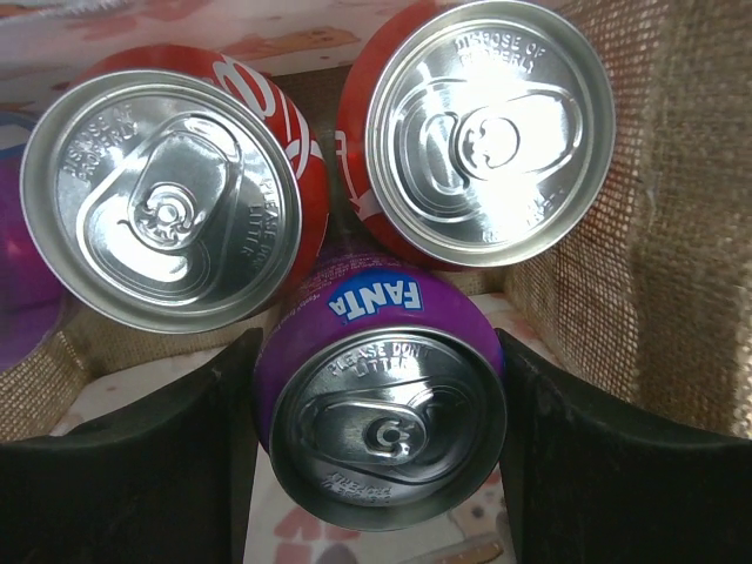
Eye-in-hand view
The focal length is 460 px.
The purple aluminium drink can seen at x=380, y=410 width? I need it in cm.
6.1 cm
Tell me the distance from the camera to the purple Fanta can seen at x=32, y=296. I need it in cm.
10.3 cm
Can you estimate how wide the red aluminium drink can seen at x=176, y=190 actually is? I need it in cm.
6.1 cm
